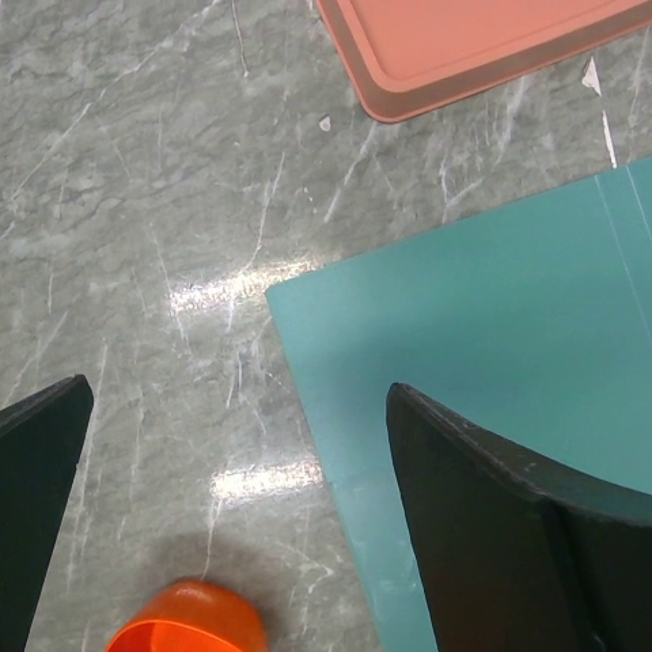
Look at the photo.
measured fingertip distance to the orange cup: 248 mm.
